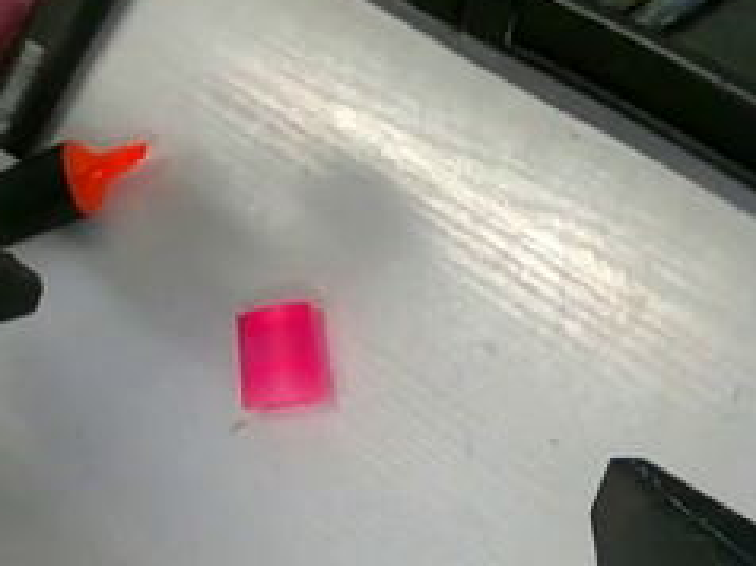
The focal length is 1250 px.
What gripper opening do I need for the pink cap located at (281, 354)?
about 3.0 centimeters
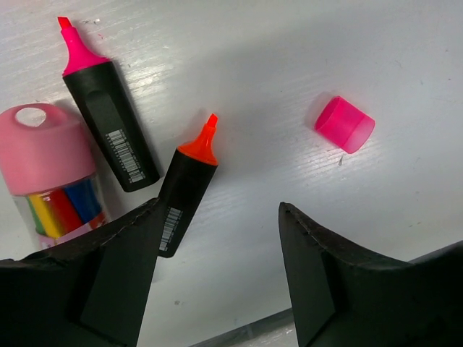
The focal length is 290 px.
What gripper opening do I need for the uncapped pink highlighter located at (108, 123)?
about 2.7 centimeters
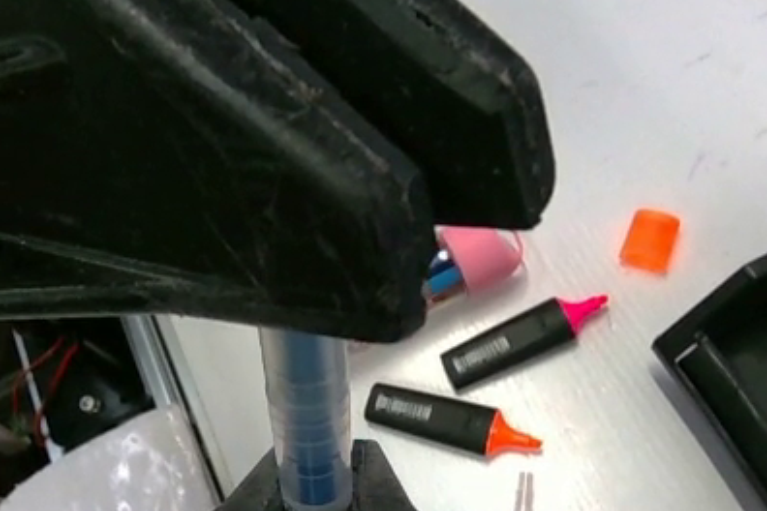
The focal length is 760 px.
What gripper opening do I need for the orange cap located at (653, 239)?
about 2.9 centimeters
